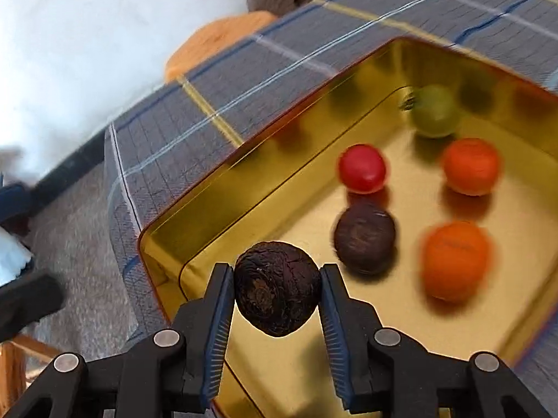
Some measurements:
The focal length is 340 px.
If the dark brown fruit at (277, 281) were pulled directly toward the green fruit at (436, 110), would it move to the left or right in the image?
right
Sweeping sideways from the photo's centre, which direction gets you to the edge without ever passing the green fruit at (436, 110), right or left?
left
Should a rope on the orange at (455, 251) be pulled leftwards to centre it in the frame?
yes
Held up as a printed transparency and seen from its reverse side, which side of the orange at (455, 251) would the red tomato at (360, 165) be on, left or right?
right
